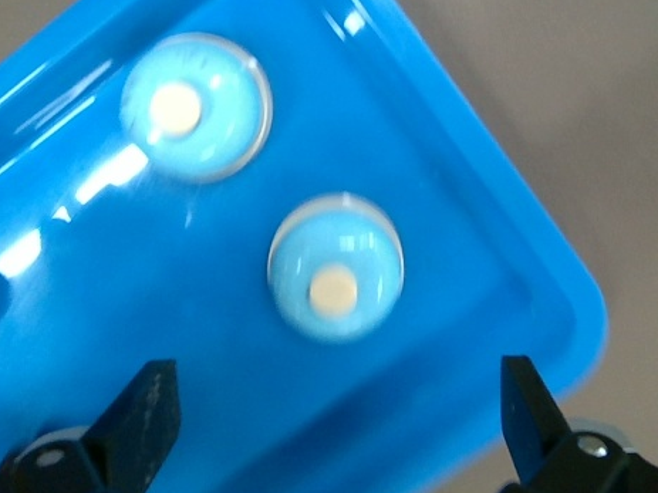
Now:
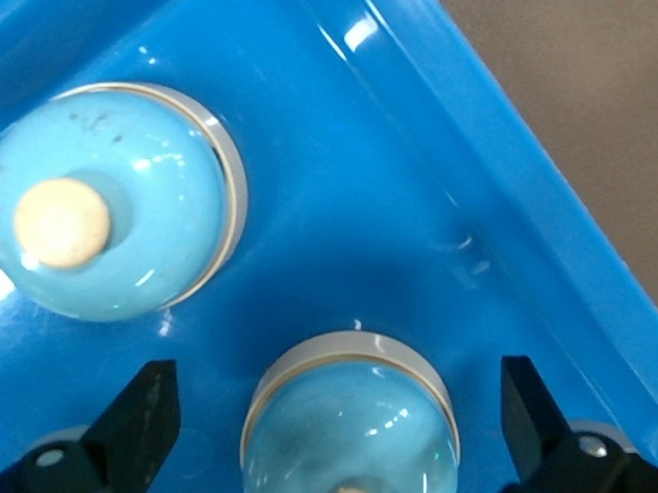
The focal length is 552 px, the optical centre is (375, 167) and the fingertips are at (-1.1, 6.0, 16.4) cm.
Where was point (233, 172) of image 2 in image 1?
[265, 92]
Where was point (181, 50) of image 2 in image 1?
[233, 17]
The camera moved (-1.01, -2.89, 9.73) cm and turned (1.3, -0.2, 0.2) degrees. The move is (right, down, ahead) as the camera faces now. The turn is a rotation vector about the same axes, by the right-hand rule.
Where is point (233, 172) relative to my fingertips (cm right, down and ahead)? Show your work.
Same point in image 1: (265, 92)
Lens distortion: small
Corrected for the turn = (265, 92) rotated by (-1.3, 0.2, -0.2) degrees = (267, 105)
Disparity in y = 105 - 172 = -67 px
Pixels from centre = 105 - 167 = -62 px
Depth = (focal length * move down - pixels from centre * move ahead) / disparity = (552 * (-2.89) - (-62) * 9.73) / (-67) = (-1595.28 - (-603.26)) / (-67) = -992.02 / (-67) = 14.8 cm
Right of the camera = (x - centre x) * depth / focal length = (233 - 375) * 14.8 / 552 = -3.8 cm
Down from the camera = (y - centre y) * depth / focal length = (172 - 167) * 14.8 / 552 = 0.1 cm
Offset = (right, down, depth) - fingertips = (-3.8, 0.1, 14.8) - (-1.1, 6.0, 16.4) = (-2.7, -5.9, -1.6) cm
Between the fingers? no
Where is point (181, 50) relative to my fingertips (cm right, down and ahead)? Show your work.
Same point in image 1: (233, 17)
Lens distortion: small
Corrected for the turn = (233, 17) rotated by (-1.3, 0.2, -0.2) degrees = (235, 31)
Disparity in x = 235 - 181 = 54 px
Pixels from centre = 235 - 375 = -140 px
Depth = (focal length * move right - pixels from centre * move ahead) / disparity = (552 * (-1.01) - (-140) * 9.73) / 54 = (-557.52 - (-1362.2)) / 54 = 804.68 / 54 = 14.9 cm
Right of the camera = (x - centre x) * depth / focal length = (181 - 375) * 14.9 / 552 = -5.2 cm
Down from the camera = (y - centre y) * depth / focal length = (50 - 167) * 14.9 / 552 = -3.2 cm
Offset = (right, down, depth) - fingertips = (-5.2, -3.2, 14.9) - (-1.1, 6.0, 16.4) = (-4.1, -9.2, -1.5) cm
Between the fingers? no
